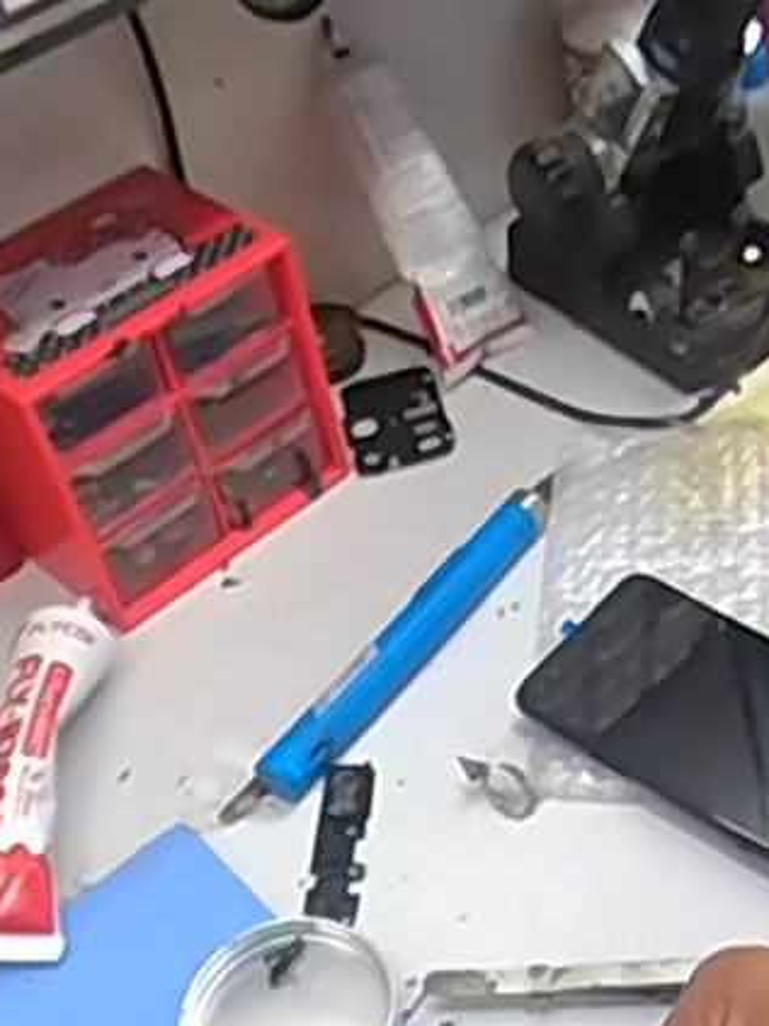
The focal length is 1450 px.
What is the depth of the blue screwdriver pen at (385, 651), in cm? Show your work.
Edge pixels: (548, 479), (231, 823)
Physical span parallel to the image plane ≈ 17.7 cm
Span in pixels = √((548 − 231)² + (823 − 479)²) = 468 px
Depth = focal length × physical span ÷ span in pixels = 1450 × 17.7 ÷ 468 = 54.8 cm
